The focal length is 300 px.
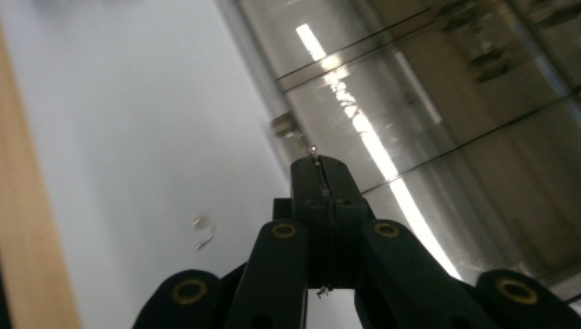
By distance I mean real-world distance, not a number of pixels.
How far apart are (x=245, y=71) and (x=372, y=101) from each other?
77mm

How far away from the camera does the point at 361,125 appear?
0.169 m

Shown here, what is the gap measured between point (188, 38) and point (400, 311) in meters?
0.188

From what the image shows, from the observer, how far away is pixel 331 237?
0.247ft

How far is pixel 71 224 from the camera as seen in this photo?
16.5 centimetres

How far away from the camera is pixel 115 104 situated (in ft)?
0.584

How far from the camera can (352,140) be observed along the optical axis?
16.8 cm

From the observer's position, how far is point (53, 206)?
0.168 meters

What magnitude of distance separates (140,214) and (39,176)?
0.084 metres

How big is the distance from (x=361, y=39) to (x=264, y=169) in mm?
97

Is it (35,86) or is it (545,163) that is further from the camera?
(35,86)

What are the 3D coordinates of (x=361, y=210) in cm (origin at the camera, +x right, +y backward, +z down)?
(1.7, -7.3, 1.1)

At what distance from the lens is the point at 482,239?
15.3 cm

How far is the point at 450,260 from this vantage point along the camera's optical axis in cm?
15.4

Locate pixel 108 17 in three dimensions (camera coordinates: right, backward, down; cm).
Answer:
(-11.6, -19.0, -9.4)

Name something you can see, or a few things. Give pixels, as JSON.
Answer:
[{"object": "tiny pin", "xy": [314, 148]}]

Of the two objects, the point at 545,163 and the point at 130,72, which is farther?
the point at 130,72
